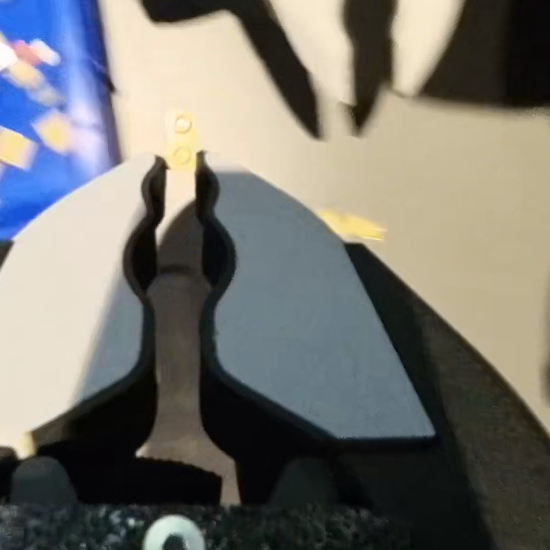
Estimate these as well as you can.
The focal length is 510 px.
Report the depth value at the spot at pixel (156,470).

Roughly 285 mm.

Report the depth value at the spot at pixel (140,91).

Roughly 252 mm.

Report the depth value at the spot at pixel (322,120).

Roughly 271 mm.

